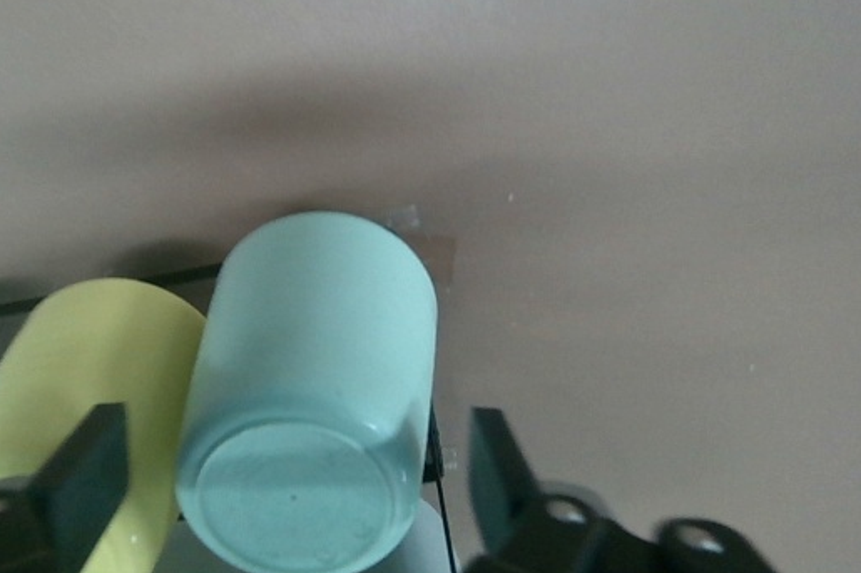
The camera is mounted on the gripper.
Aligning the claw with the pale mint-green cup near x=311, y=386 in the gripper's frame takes 0.2 centimeters to the right and 1.5 centimeters up.
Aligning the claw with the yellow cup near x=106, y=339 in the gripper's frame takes 5.8 centimeters to the left and 1.5 centimeters up.
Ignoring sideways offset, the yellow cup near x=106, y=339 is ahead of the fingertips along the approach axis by 2.4 centimeters.
